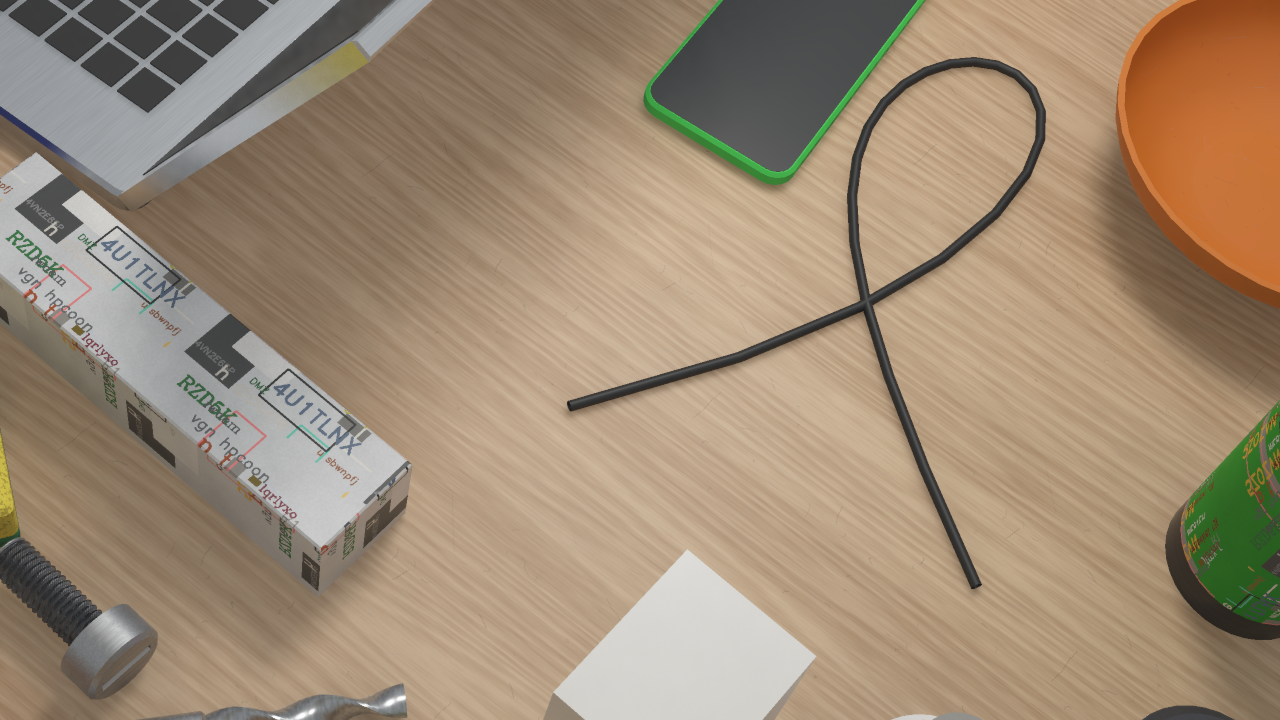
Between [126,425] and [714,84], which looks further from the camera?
[714,84]

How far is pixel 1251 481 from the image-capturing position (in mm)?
683

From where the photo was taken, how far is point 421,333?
0.742 m

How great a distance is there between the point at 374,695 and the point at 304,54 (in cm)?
22.2

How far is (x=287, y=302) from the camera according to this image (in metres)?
0.738

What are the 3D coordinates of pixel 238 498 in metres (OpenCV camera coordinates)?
(-0.140, 0.048, 0.665)

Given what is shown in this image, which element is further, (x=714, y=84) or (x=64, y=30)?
(x=714, y=84)

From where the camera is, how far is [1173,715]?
563mm

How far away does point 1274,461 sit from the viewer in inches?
26.28

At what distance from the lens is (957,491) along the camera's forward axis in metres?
0.747

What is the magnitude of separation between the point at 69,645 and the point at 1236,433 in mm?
463

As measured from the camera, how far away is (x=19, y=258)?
0.682 meters

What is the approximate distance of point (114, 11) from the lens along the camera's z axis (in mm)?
779

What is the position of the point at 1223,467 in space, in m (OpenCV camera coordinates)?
(0.217, 0.040, 0.712)

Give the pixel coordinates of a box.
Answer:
[192,381]

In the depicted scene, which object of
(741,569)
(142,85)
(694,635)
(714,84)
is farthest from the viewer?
(714,84)

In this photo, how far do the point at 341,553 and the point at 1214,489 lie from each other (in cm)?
32.2

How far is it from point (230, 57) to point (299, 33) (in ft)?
0.102
